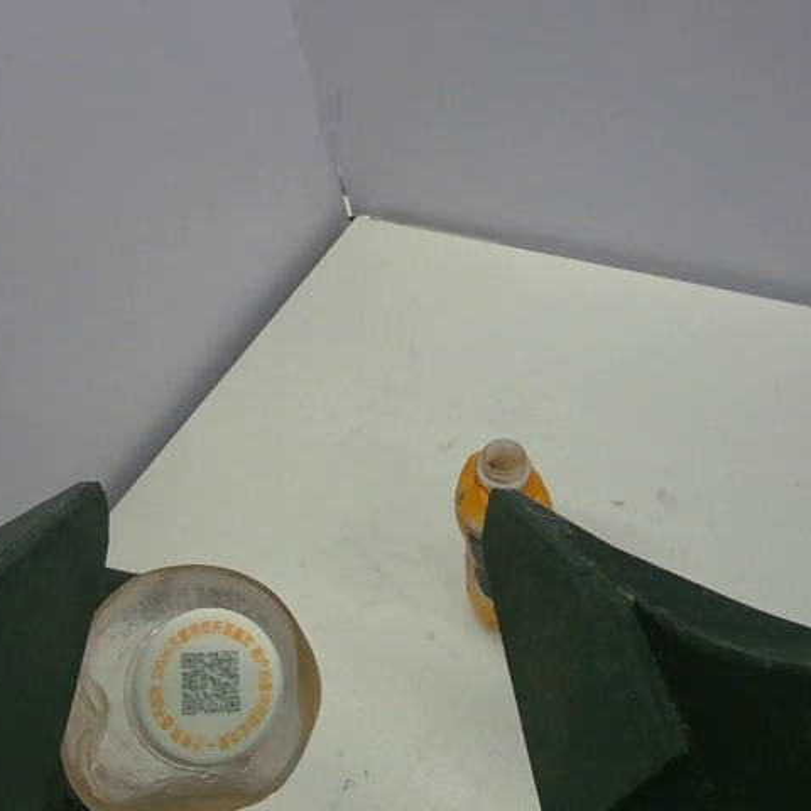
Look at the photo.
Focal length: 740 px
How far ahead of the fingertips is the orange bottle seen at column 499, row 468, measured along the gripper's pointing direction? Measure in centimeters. Around 17.3 centimeters to go.
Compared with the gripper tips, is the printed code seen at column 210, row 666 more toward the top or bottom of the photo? The printed code seen at column 210, row 666 is nearer the bottom of the photo than the gripper tips.
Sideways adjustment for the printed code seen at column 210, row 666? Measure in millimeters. Probably 16 millimeters to the left.
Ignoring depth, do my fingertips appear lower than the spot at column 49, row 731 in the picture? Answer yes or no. No.
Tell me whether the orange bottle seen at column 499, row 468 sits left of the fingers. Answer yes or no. No
